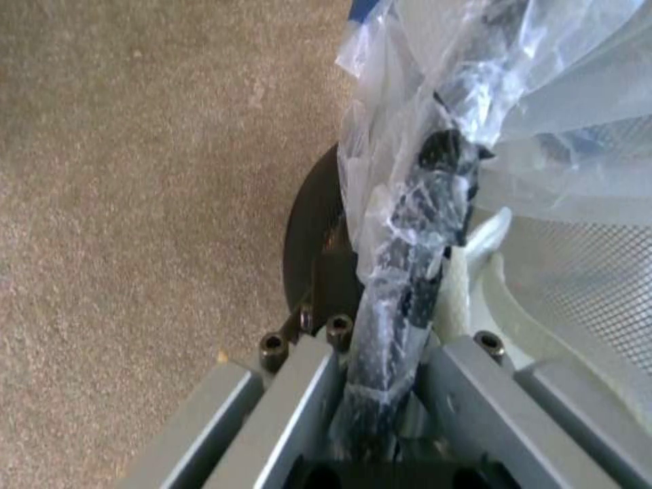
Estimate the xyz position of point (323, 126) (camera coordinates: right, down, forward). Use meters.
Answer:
(0.000, -0.095, 0.342)

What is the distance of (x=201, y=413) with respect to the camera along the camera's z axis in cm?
7.2

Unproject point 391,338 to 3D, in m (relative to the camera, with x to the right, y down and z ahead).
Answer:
(0.017, 0.017, 0.082)

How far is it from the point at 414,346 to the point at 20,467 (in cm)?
32.4

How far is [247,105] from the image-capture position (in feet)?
1.044

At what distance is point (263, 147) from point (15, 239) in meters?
0.206

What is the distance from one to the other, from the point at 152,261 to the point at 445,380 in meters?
0.271

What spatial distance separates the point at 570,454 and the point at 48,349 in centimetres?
33.2

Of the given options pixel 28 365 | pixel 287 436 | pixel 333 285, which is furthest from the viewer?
pixel 28 365

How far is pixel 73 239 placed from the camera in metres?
0.268

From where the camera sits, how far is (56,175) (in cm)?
26.6

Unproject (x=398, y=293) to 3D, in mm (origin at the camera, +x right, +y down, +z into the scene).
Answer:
(18, 8, 81)

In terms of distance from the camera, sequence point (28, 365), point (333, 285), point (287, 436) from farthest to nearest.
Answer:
point (28, 365) → point (333, 285) → point (287, 436)

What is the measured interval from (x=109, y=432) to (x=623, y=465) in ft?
1.065

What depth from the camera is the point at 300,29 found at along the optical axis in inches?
13.35

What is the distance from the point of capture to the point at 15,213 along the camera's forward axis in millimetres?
257

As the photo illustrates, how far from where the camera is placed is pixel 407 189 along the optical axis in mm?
79

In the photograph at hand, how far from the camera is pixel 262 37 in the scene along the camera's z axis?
32.6 cm

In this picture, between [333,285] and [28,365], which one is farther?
[28,365]

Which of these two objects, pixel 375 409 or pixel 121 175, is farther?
pixel 121 175

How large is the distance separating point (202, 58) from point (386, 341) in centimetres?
29.9

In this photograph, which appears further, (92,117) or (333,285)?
(92,117)

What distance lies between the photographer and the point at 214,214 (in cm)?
30.5
